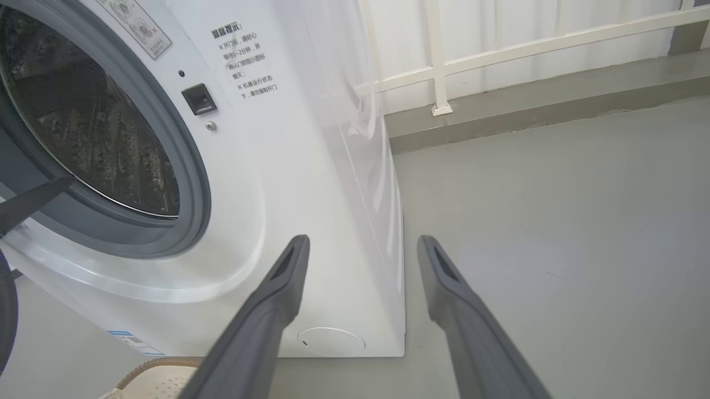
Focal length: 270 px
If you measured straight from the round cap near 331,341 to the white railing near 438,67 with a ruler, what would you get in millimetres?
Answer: 863 mm
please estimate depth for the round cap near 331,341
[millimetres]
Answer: 407 mm
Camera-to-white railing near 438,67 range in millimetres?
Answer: 878 mm
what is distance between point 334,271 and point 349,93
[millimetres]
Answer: 201 mm
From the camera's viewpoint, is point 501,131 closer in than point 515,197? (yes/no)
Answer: no
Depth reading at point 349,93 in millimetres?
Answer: 300 mm
